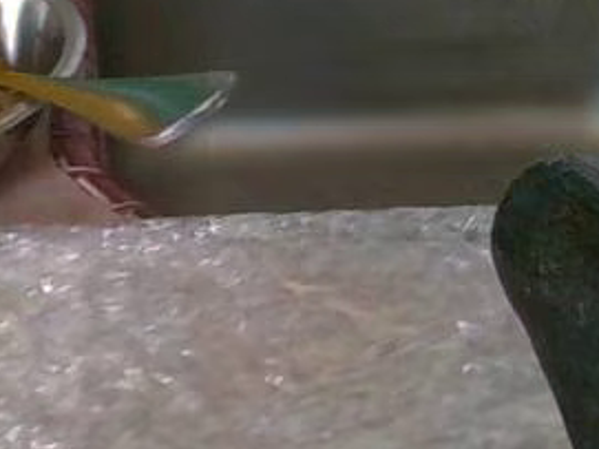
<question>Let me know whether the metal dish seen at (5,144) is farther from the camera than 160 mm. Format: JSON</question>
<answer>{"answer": true}</answer>
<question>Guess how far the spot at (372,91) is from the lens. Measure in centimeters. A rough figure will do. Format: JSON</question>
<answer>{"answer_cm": 56}</answer>
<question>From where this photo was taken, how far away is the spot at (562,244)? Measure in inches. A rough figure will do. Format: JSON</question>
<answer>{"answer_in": 4}</answer>
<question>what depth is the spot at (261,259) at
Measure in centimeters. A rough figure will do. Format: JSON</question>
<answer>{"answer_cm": 19}</answer>
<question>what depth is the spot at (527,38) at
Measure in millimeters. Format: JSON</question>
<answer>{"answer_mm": 561}</answer>
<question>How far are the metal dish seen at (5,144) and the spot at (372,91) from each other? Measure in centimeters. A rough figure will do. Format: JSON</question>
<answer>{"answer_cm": 37}</answer>
